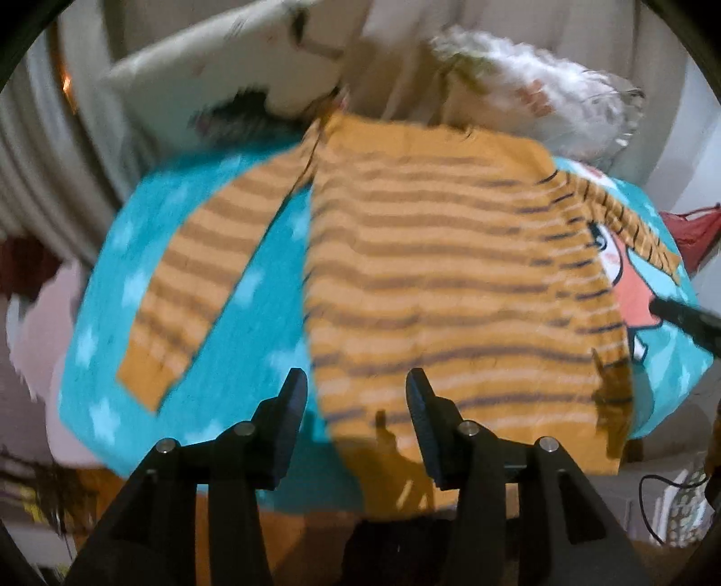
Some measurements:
- Determine whether the point at (371,182) or the point at (388,291) is closer to the camera.
= point at (388,291)
- Determine whether the point at (390,322) or the point at (484,235) is closer to the camera.
= point at (390,322)
- How far do you reckon the point at (306,295) is from the point at (541,350)? Measure in meters. Digits only.
= 0.209
- dist the point at (388,291) to the point at (484,235)? Measure in meters. Digits only.
= 0.131
- Has the point at (541,350) got more than 0.3 m of space between it and the camera?
= no
- Can you tell how far the point at (306,295) is from the camera? Measure in meters. Digits only.
= 0.225
- The point at (540,399): less than 0.4 m from camera?
= yes
